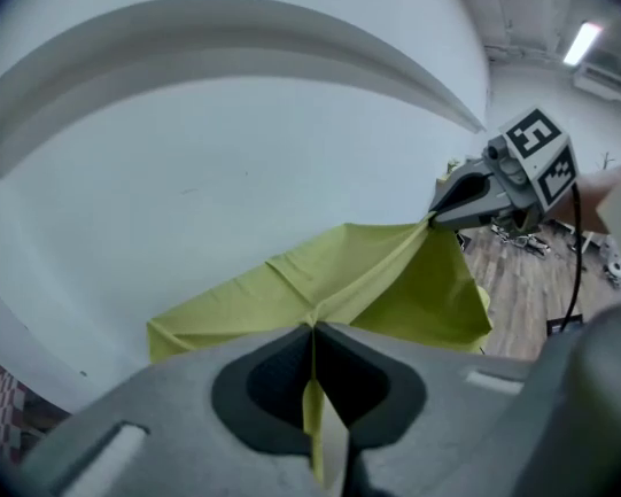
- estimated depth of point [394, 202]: 107.6 cm
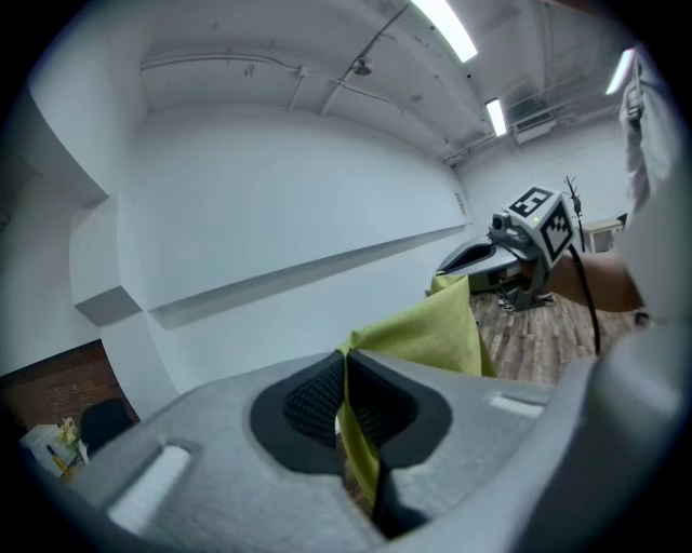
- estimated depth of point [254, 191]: 97.1 cm
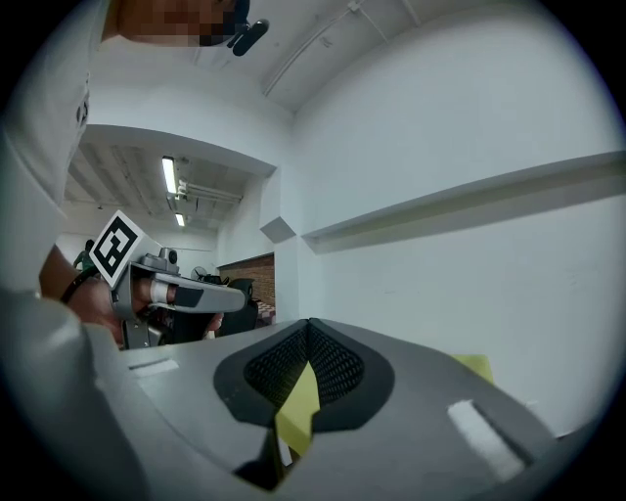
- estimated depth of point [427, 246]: 64.3 cm
